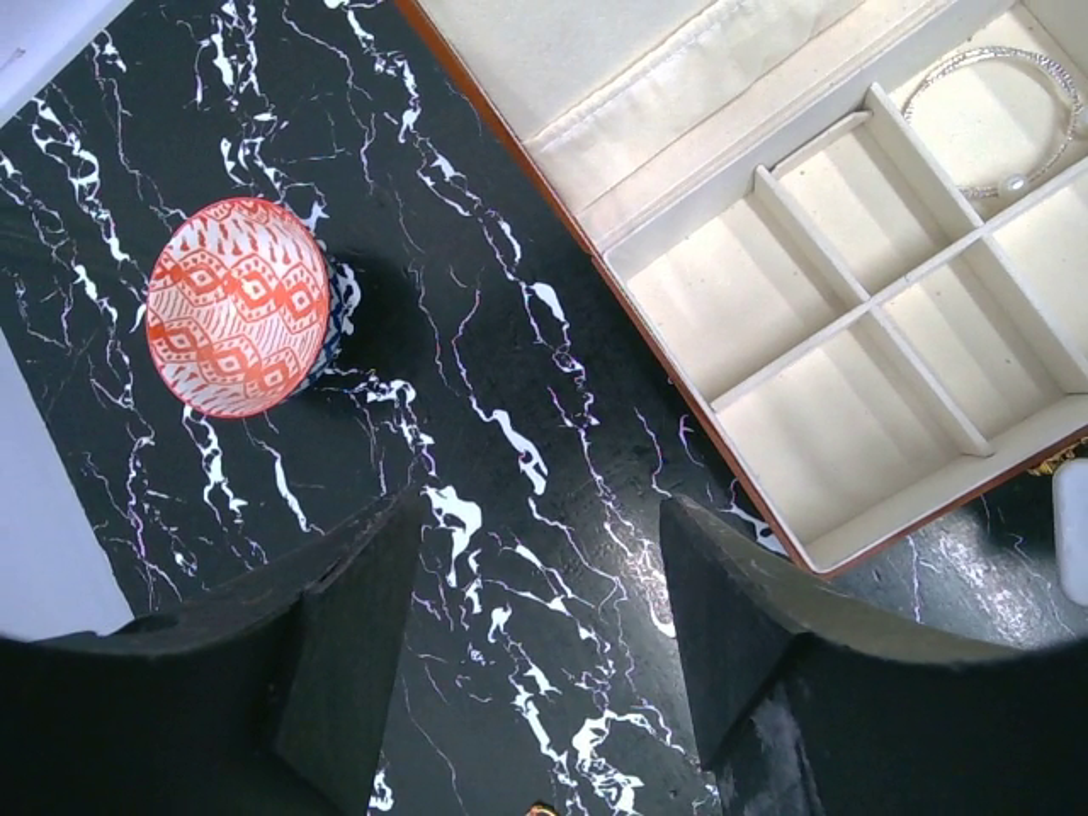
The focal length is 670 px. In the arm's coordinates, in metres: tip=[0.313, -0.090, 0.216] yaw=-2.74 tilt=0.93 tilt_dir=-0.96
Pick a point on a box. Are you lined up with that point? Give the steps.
Box: pixel (884, 325)
Where the gripper would land, going straight down: (645, 467)
Offset right in the image ≈ 0.107 m
Offset up in the image ≈ 0.064 m
Image right, in the arm's axes = (cos(yaw), sin(yaw)) = (cos(-2.74), sin(-2.74)) = (-0.920, -0.391)
Image up, in the arm's axes = (-sin(yaw), cos(yaw)) = (0.391, -0.920)
Move = offset right × image right + offset up × image up = 0.107 × (-0.920, -0.391) + 0.064 × (0.391, -0.920) = (-0.073, -0.101) m
New position = tip + move = (0.313, -0.090) + (-0.073, -0.101) = (0.240, -0.191) m
Length of the move = √((-0.073)² + (-0.101)²) = 0.125 m
Lined up (within 0.02 m)? 0.125 ≥ 0.02, so no
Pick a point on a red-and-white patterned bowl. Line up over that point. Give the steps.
Red-and-white patterned bowl: pixel (240, 306)
Where the gripper would land, going straight down: (645, 467)
Offset right in the image ≈ -0.241 m
Offset up in the image ≈ 0.090 m
Image right, in the arm's axes = (cos(yaw), sin(yaw)) = (cos(-2.74), sin(-2.74)) = (-0.920, -0.391)
Image up, in the arm's axes = (-sin(yaw), cos(yaw)) = (0.391, -0.920)
Move = offset right × image right + offset up × image up = -0.241 × (-0.920, -0.391) + 0.090 × (0.391, -0.920) = (0.257, 0.011) m
New position = tip + move = (0.313, -0.090) + (0.257, 0.011) = (0.570, -0.079) m
Length of the move = √(0.257² + 0.011²) = 0.257 m
Lined up before moving (within 0.02 m)? 0.257 ≥ 0.02, so no
